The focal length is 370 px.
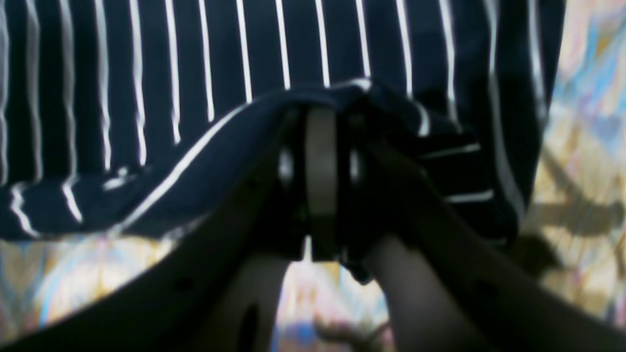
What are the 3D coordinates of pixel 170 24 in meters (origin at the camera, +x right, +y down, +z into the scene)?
(-0.098, -0.105, 0.254)

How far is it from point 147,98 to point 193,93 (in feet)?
0.11

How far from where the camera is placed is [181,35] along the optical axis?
0.830 feet

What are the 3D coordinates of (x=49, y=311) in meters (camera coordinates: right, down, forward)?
(-0.181, 0.093, 0.270)

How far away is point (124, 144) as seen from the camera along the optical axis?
0.856 feet

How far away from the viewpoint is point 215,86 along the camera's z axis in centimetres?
25.1

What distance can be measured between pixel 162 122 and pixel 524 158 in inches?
9.34

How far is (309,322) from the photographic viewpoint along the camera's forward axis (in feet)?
0.80

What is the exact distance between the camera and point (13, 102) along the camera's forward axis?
10.72 inches

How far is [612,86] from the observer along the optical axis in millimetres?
213

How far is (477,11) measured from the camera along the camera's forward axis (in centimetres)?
21.9

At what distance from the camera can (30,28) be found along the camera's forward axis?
0.27 m

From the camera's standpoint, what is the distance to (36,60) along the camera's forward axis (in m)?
0.27

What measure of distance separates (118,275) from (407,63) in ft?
0.78

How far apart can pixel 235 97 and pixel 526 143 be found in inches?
7.43

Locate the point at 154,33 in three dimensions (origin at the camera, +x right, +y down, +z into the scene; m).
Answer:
(-0.109, -0.099, 0.256)

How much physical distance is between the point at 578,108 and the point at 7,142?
38.6 centimetres

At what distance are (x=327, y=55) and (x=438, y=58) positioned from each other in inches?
2.79
